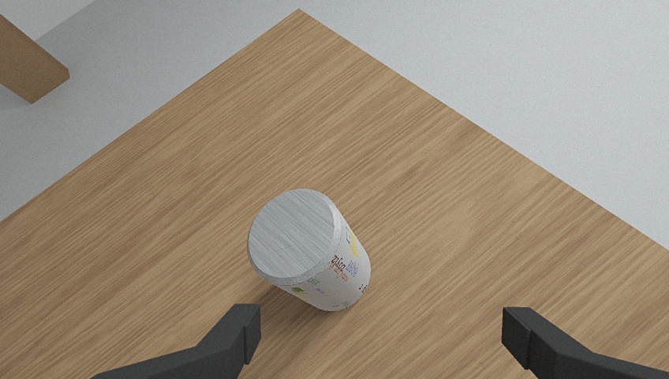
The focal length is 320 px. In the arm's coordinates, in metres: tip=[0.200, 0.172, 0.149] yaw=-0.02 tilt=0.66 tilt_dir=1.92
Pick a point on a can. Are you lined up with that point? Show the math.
Can: pixel (308, 250)
Where the gripper would land if lowered vertically: (416, 352)
Offset right in the image ≈ -0.057 m
Offset up in the image ≈ 0.055 m
Image right, in the arm's axes = (cos(yaw), sin(yaw)) = (cos(-0.02), sin(-0.02)) = (1.000, -0.020)
Image up, in the arm's axes = (-sin(yaw), cos(yaw)) = (0.020, 1.000)
Move = offset right × image right + offset up × image up = -0.057 × (1.000, -0.020) + 0.055 × (0.020, 1.000) = (-0.056, 0.056) m
Goal = tip + move = (0.200, 0.172) + (-0.056, 0.056) = (0.144, 0.228) m
Distance to move = √((-0.056)² + 0.056²) = 0.079 m
Lined up (within 0.02 m)? 0.079 ≥ 0.02, so no
